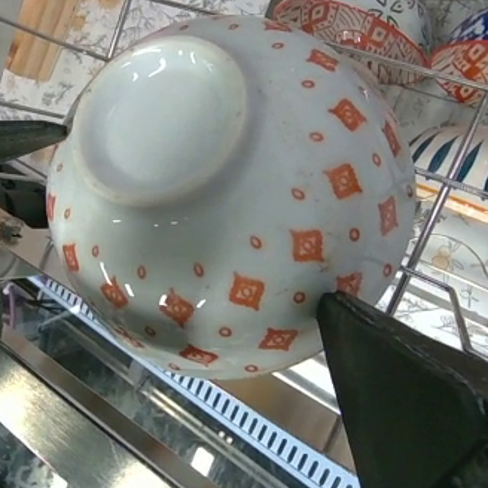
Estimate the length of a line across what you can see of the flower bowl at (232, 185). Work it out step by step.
Physical size ~ 7.9 cm
Opposite edges: (112, 61), (318, 297)
Apparent size = sqrt((318 - 112)**2 + (297 - 61)**2) = 313 px
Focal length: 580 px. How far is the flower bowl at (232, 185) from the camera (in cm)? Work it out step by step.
Distance = focal length * physical size / apparent size = 580 * 7.9 / 313 = 14.6 cm
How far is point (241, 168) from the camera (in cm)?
13.3
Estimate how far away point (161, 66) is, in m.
0.146
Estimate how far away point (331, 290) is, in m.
0.140
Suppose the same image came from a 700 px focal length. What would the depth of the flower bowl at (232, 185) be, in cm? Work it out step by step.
Distance = focal length * physical size / apparent size = 700 * 7.9 / 313 = 17.7 cm
